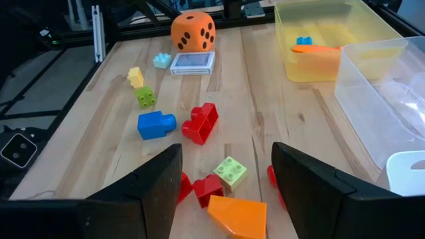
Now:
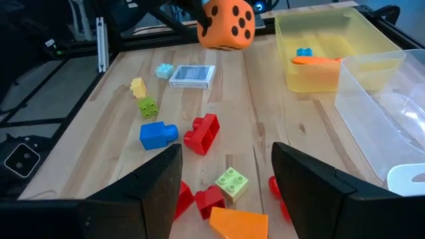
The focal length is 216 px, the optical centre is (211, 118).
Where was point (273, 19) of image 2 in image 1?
[272, 7]
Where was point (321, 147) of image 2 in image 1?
[320, 136]
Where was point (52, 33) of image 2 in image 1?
[46, 23]
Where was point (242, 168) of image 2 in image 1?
[241, 157]
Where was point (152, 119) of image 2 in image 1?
[150, 109]
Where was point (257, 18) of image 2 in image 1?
[256, 7]
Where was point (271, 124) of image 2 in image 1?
[270, 113]
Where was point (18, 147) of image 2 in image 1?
[14, 137]
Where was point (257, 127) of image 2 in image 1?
[256, 117]
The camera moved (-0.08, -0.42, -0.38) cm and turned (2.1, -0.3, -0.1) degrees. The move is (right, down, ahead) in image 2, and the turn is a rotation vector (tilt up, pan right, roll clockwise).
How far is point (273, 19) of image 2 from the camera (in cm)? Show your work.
Same point in image 1: (272, 7)
Lens distortion: small
Without the rotation = (272, 7) rotated by (-2.1, 0.3, 0.1) degrees = (272, 17)
Disparity in y = 17 - 19 = -2 px, too small to triangulate
Depth by eye: about 64.8 cm
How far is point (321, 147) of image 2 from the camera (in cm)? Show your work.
Same point in image 1: (320, 136)
Lens distortion: small
Without the rotation = (320, 136) rotated by (-2.1, 0.3, 0.1) degrees = (322, 144)
Disparity in y = 144 - 147 = -3 px, too small to triangulate
Depth by eye: about 32.3 cm
